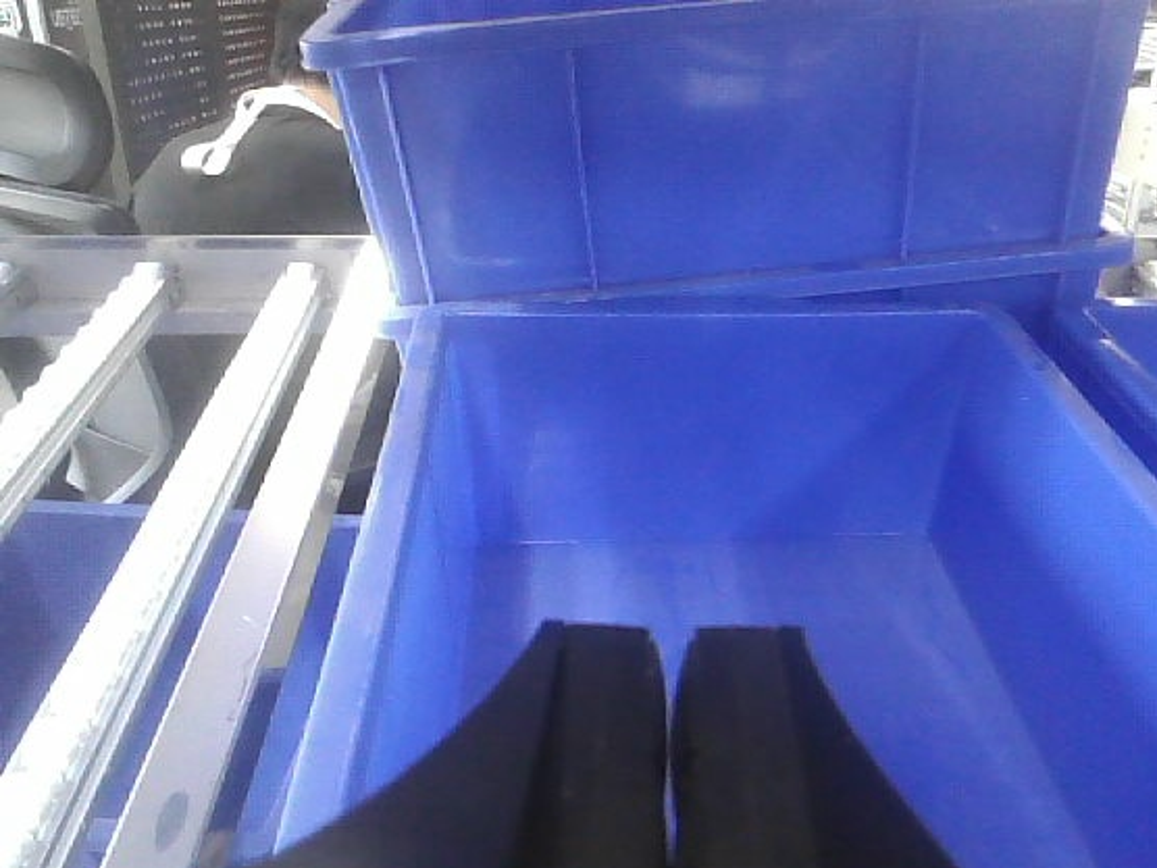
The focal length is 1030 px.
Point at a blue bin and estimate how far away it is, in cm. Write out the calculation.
Location: (608, 146)
Edges: (352, 151), (1112, 151)
Apparent size = 1112 - 352 = 760 px
Physical size ~ 43.0 cm
Depth = focal length * physical size / apparent size = 1030 * 43.0 / 760 = 58.3 cm
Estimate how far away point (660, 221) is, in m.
0.597
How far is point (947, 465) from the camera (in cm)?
65.7
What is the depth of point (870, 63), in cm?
55.8
